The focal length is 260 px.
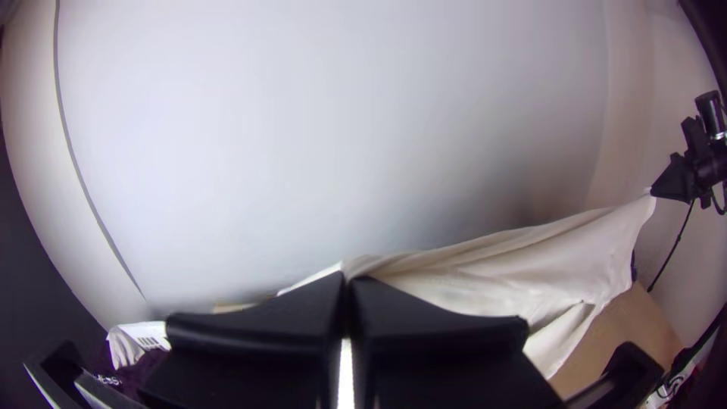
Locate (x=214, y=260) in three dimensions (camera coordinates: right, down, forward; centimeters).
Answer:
(-35.6, 14.0, 64.0)

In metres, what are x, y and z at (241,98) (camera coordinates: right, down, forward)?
(-0.209, -0.224, 0.467)

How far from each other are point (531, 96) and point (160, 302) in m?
1.324

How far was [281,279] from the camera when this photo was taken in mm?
691

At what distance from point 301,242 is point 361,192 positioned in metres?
0.197

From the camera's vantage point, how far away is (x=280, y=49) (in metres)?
0.431

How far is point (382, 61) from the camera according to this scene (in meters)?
0.470

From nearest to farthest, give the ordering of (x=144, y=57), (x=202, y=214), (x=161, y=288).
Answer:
(x=144, y=57), (x=202, y=214), (x=161, y=288)

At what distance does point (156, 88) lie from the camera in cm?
41.6

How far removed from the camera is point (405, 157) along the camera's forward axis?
1.899ft

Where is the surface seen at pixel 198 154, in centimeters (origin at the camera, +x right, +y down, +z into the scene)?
(-32.6, -12.1, 50.6)

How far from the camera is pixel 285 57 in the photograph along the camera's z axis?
0.440 metres

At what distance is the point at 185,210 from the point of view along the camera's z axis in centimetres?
56.2

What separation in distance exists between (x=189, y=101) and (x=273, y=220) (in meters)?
0.338

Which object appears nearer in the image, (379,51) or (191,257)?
(379,51)

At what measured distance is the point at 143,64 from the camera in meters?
0.380

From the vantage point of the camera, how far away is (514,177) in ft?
2.143

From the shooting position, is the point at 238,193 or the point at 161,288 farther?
the point at 161,288

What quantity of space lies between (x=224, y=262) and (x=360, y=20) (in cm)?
66.9

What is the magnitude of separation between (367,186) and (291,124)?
221 mm

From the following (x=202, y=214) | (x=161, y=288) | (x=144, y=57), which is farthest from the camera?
(x=161, y=288)

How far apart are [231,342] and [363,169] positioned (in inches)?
21.84

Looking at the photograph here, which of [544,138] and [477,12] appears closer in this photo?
[477,12]
